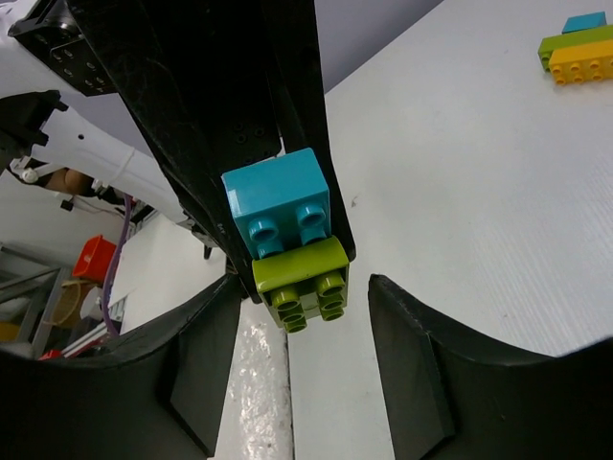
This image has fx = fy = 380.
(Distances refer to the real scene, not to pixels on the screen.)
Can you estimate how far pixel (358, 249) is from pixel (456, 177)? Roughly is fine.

15 centimetres

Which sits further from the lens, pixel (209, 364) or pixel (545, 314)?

pixel (545, 314)

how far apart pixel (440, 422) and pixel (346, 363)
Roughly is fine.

38 centimetres

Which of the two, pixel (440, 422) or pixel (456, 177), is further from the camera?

pixel (456, 177)

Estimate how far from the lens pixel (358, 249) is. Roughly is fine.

49 centimetres

